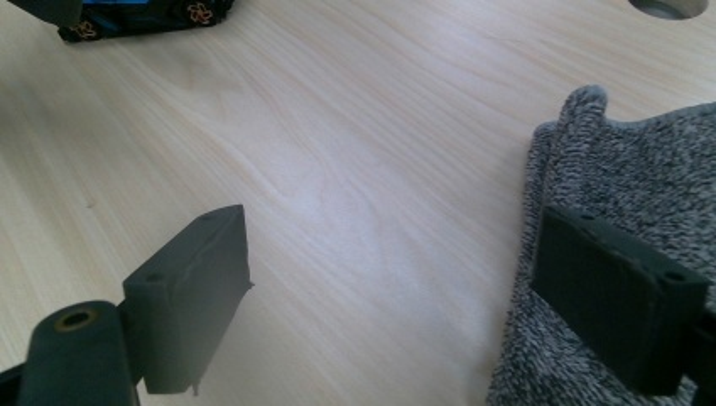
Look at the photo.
Q: Which is the far one, the surface at (93, 63) or the surface at (661, 263)? Answer in a sentence.
A: That's the surface at (93, 63).
Q: What's the distance from my viewpoint to the surface at (696, 127), in inches? Answer in a sentence.
A: The surface at (696, 127) sits about 5.6 inches away.
Q: Identify whichever of the surface at (669, 367) and the surface at (341, 87) lies farther from the camera. Answer in a sentence.
A: I think the surface at (341, 87).
Q: Which lies at the greater depth: the surface at (520, 252) or the surface at (684, 288)? Answer in a sentence.
A: My answer is the surface at (520, 252).
